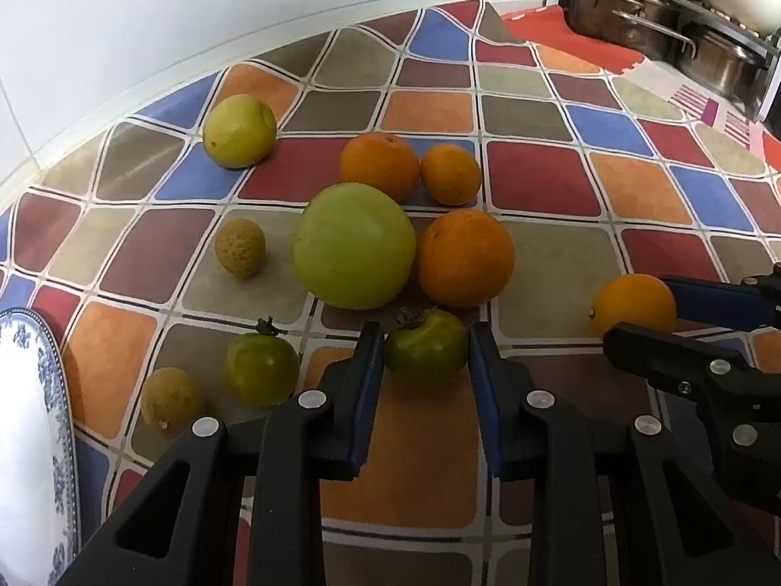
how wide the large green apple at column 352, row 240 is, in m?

0.044 meters

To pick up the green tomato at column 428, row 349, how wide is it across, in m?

0.025 meters

